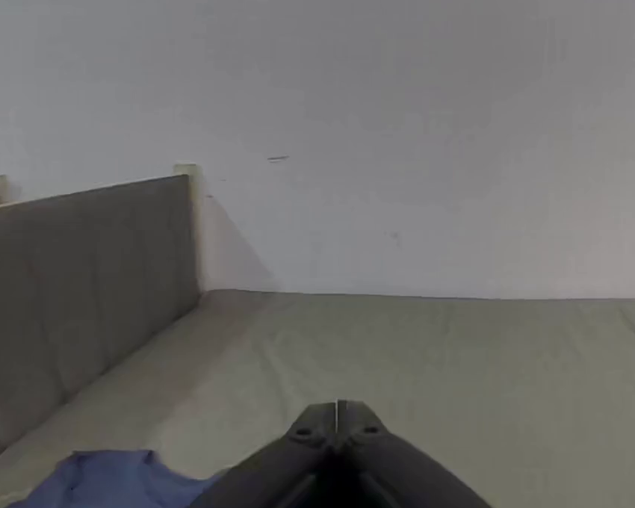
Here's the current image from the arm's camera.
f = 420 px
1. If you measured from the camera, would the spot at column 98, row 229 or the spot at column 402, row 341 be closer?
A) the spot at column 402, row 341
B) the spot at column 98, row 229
B
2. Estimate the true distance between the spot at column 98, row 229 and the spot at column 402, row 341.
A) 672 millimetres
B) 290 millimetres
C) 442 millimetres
A
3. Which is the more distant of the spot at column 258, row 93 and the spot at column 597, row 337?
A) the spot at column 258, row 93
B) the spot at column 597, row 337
A
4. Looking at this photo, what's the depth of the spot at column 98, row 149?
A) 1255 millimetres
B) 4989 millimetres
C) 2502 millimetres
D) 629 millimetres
A
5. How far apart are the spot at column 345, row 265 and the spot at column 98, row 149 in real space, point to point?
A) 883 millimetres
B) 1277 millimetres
A
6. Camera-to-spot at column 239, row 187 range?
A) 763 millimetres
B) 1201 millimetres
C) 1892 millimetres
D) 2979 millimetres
B
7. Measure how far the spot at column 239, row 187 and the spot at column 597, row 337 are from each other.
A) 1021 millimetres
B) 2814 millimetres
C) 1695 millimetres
A
